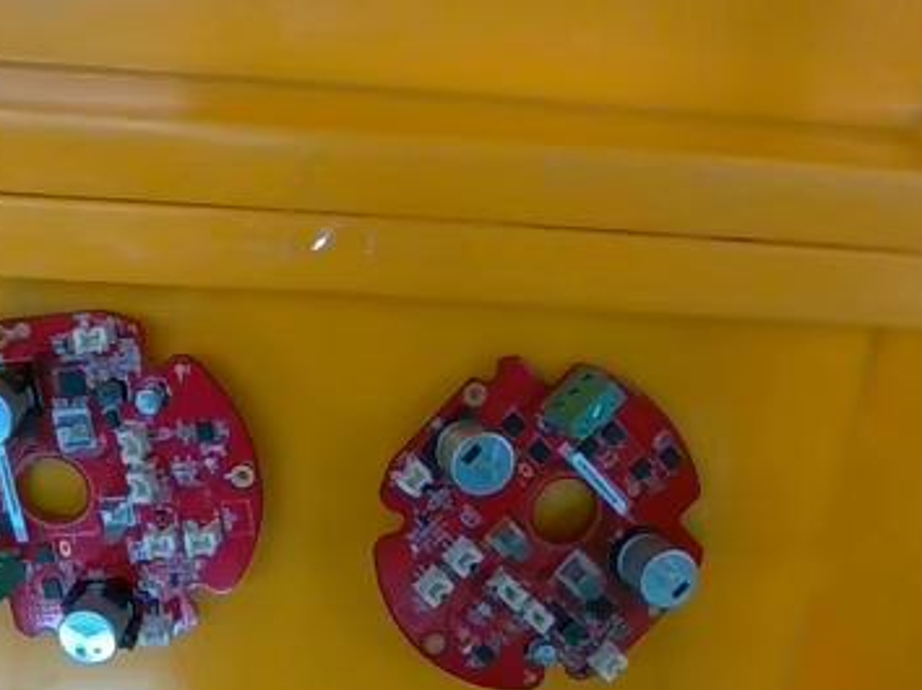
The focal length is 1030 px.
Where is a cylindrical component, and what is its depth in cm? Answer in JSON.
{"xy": [649, 568], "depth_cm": 26.4}
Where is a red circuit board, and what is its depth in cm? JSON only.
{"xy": [477, 589], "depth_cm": 27.4}
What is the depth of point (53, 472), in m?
0.266
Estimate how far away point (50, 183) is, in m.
0.183
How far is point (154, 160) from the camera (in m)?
0.183
